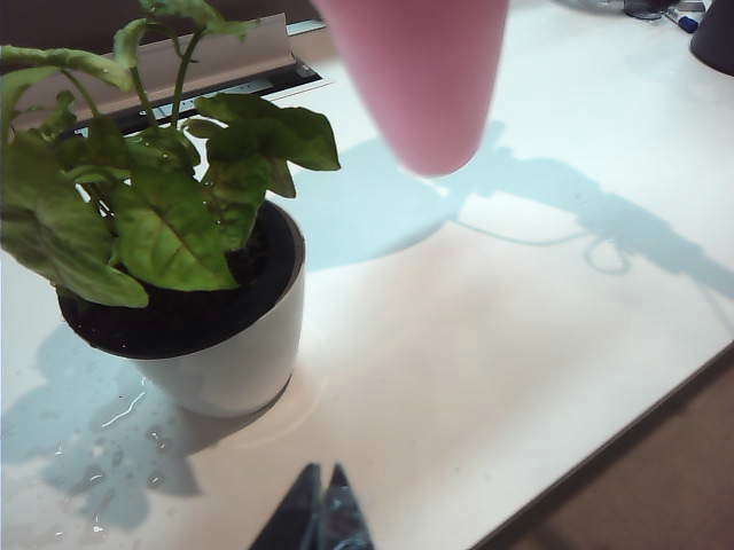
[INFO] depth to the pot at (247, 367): 313 millimeters
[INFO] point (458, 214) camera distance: 537 millimeters
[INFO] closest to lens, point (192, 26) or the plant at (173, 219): the plant at (173, 219)
